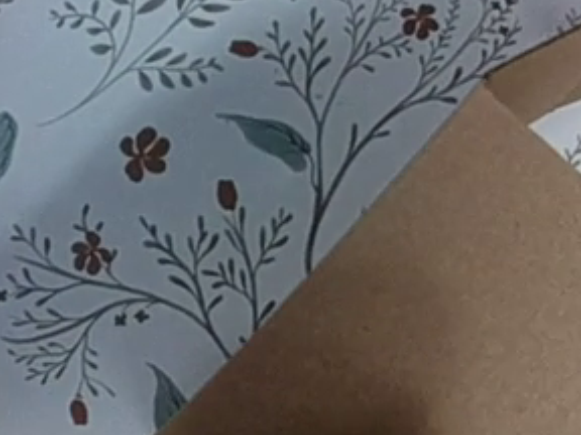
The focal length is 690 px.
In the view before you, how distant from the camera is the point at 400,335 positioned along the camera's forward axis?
11.0 centimetres

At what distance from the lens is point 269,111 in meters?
0.220

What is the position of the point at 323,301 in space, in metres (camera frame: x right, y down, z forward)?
(0.005, 0.014, 0.111)

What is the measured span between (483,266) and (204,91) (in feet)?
0.431

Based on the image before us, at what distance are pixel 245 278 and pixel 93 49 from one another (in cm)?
9.1

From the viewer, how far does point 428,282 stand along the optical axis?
0.112 metres

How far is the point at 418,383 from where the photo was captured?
0.358 feet

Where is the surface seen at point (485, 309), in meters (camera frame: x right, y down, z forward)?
(0.033, 0.016, 0.112)

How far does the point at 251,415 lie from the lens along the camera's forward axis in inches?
4.19

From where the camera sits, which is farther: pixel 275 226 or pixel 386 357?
pixel 275 226

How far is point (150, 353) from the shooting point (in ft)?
0.676

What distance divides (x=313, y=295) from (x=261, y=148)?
113 millimetres

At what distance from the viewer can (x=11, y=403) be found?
0.199 metres

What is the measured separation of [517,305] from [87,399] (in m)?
0.141

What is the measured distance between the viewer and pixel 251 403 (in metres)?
0.107

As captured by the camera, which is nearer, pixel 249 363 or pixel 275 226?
pixel 249 363

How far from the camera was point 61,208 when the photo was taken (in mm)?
209

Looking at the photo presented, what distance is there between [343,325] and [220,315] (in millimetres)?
105

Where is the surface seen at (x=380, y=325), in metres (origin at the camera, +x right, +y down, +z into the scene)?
(0.015, 0.018, 0.111)

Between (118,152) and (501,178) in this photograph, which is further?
(118,152)
